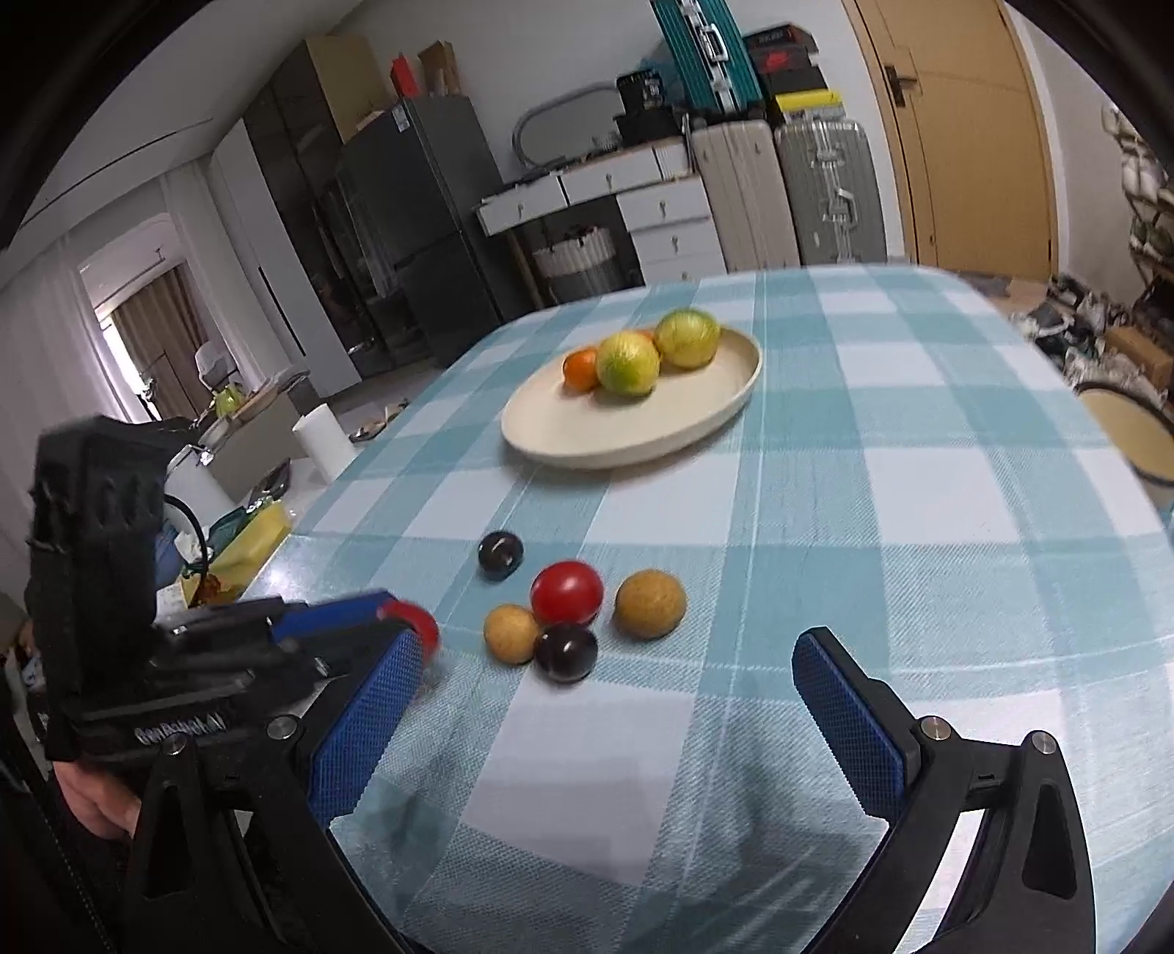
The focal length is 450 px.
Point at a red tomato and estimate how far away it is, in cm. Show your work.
Position in the image: (569, 591)
Opposite edges: (530, 591), (603, 593)
Apparent size = √((603 − 530)² + (593 − 591)²) = 73 px
Actual size ≈ 3.1 cm
Distance = focal length × actual size ÷ apparent size = 450 × 3.1 ÷ 73 = 19.1 cm
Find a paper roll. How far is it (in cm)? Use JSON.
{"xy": [320, 432], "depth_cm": 62.2}
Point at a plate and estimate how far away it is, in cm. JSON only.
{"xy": [556, 425], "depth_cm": 34.6}
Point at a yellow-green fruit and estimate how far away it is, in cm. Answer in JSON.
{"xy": [687, 336], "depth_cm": 32.3}
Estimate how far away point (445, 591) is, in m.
0.249
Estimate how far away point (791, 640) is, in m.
0.163
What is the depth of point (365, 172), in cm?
154.6
